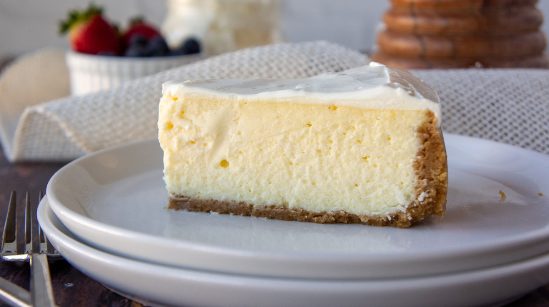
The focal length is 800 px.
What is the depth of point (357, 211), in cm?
31.7
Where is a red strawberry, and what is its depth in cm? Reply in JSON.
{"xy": [91, 32], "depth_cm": 54.8}
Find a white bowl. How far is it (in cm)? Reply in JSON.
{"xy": [115, 69], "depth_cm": 53.4}
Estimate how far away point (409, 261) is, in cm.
24.3
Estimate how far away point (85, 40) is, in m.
0.55
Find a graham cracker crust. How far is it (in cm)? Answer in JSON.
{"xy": [402, 219], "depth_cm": 30.9}
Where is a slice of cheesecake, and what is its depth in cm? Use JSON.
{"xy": [307, 146], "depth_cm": 31.7}
